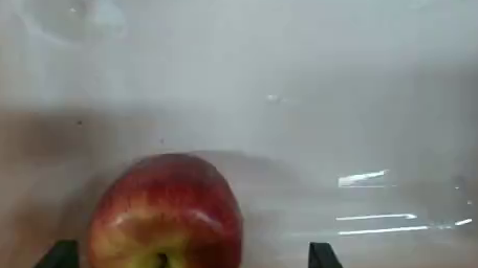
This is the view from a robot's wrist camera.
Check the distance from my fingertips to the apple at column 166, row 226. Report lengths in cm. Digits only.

2.2

